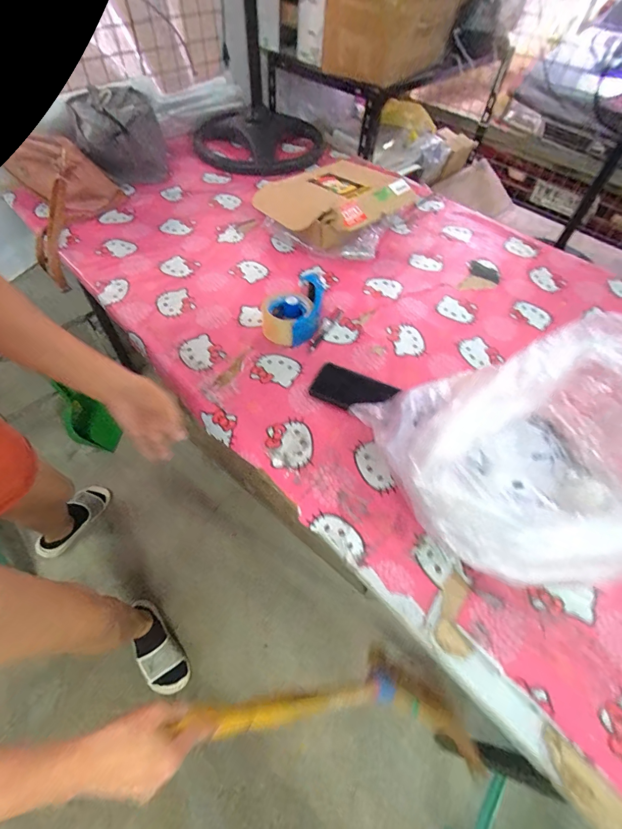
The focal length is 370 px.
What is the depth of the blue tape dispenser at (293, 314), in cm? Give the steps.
Opposite edges: (300, 275), (300, 345)
True size ≈ 13.4 cm
Apparent size = 345 - 275 = 70 px
Depth = focal length * true size / apparent size = 370 * 13.4 / 70 = 70.8 cm
